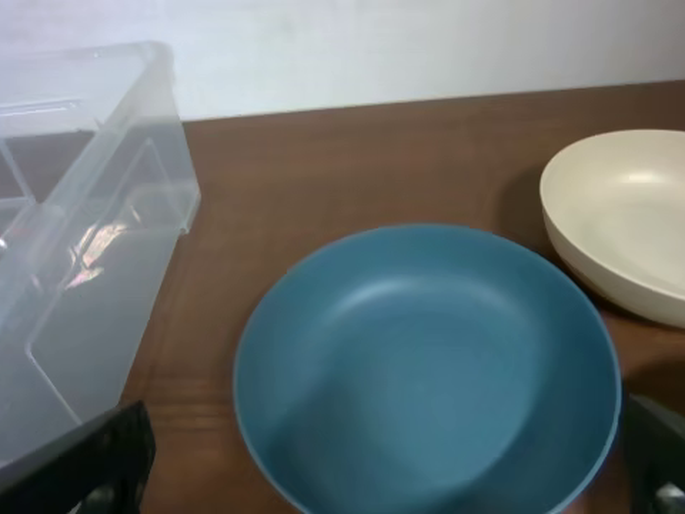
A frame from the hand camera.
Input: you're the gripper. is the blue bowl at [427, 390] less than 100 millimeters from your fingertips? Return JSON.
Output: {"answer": false}
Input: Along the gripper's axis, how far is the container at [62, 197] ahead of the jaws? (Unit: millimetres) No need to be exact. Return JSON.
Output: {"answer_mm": 157}
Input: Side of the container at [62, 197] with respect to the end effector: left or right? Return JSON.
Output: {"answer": "left"}
